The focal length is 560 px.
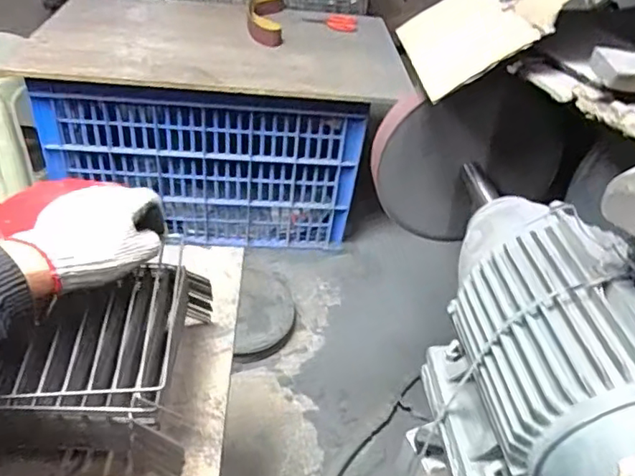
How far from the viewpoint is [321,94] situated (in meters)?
1.366

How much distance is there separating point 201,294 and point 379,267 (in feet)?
3.185

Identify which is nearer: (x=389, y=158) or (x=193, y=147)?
(x=389, y=158)

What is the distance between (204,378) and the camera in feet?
2.097

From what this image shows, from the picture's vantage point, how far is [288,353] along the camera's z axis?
4.366ft

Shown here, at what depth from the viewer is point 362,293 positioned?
153.3 cm

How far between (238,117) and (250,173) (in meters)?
0.175

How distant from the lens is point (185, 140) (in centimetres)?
146.1

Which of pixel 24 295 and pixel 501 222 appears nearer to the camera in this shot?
pixel 24 295

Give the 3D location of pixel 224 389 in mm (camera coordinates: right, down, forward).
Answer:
(-105, 172, 634)

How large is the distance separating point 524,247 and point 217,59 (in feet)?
3.710

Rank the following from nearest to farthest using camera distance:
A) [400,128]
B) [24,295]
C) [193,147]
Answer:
[24,295]
[400,128]
[193,147]

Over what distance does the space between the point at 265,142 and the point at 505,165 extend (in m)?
0.737

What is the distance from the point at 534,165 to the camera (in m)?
0.901

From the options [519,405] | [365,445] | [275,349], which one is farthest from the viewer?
[275,349]

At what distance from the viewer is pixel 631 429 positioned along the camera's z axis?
432mm

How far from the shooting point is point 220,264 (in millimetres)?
777

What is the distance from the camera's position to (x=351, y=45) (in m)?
1.672

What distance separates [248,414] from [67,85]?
863 millimetres

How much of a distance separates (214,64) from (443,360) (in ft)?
3.536

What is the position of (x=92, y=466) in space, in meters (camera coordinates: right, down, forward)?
(-0.222, 0.225, 0.549)

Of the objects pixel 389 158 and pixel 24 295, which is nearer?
pixel 24 295

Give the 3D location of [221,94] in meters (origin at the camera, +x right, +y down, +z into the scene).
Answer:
(-0.233, -0.349, 1.356)
